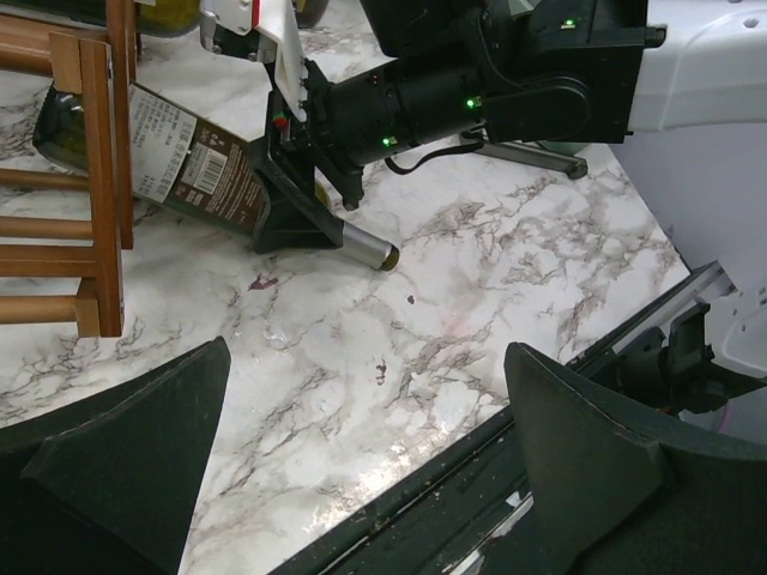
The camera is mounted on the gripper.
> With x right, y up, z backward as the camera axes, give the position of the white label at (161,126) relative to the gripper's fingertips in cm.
(-14.5, 13.0, -16.2)
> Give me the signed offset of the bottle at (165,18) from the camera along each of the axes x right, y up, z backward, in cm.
(-18.2, 22.6, -38.2)
